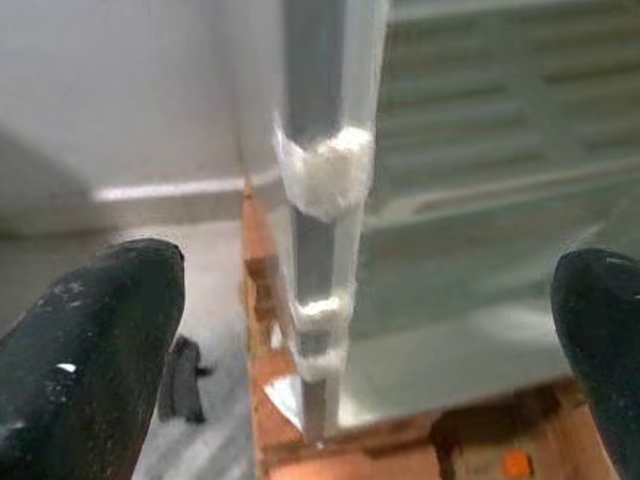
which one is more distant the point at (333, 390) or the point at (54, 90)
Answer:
point at (54, 90)
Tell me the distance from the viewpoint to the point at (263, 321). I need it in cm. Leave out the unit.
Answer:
78.7
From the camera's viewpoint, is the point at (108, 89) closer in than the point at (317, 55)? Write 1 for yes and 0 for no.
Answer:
0
